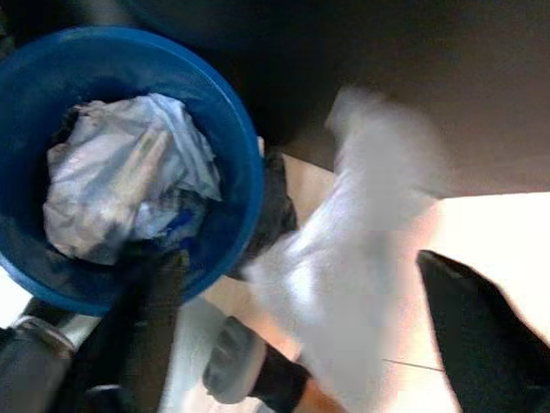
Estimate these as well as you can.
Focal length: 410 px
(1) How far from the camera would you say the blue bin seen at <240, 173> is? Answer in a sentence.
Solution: Measured from the camera, the blue bin seen at <240, 173> is 0.547 m away.
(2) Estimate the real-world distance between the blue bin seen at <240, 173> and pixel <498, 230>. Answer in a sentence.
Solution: Between the blue bin seen at <240, 173> and pixel <498, 230>, the distance is 0.705 m.
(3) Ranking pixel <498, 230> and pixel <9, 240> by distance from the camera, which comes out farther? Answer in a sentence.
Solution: Of pixel <498, 230> and pixel <9, 240>, the camera is farther from pixel <498, 230>.
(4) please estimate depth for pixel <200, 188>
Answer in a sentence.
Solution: Seen from the camera, pixel <200, 188> lies at a depth of 0.614 m.
